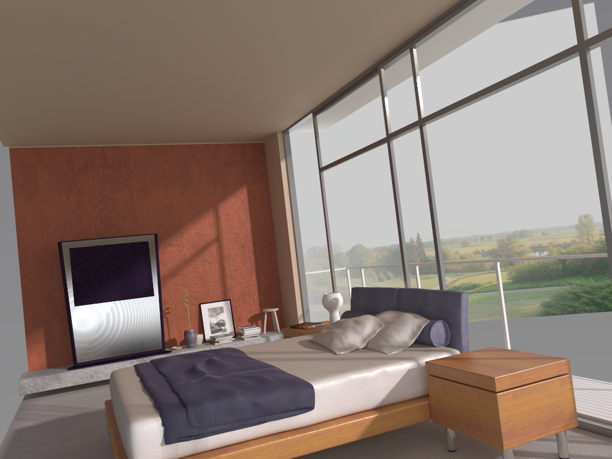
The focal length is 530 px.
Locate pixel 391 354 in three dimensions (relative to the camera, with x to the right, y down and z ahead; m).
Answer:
(0.60, 0.88, 3.73)

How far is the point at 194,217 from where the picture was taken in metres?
7.70

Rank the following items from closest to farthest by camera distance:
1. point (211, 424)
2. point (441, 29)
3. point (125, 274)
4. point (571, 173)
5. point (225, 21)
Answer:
point (211, 424), point (225, 21), point (441, 29), point (125, 274), point (571, 173)

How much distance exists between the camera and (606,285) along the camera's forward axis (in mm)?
21590

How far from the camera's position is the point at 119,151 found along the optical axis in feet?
24.2

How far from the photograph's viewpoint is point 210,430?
2902 millimetres

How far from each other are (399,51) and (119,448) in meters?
3.99

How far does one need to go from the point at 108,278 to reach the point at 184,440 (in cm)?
435

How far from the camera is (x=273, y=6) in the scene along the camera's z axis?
3.86 meters

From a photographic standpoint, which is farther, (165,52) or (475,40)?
(475,40)

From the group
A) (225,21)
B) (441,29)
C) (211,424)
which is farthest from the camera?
(441,29)

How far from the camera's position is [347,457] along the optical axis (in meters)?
3.43

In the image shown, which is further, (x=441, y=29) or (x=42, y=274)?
(x=42, y=274)

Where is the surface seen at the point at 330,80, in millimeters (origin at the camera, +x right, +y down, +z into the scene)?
(266, -1593, 5685)

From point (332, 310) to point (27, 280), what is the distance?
4.05 meters

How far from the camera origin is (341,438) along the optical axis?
3.17m

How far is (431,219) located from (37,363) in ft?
17.3

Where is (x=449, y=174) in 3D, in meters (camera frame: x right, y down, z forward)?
(6.32, -2.44, 23.40)

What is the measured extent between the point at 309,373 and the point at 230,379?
50 cm

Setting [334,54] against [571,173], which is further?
[571,173]

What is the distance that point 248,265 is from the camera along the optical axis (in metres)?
7.95

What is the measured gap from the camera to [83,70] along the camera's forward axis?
4648 millimetres

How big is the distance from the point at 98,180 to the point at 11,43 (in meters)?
3.39
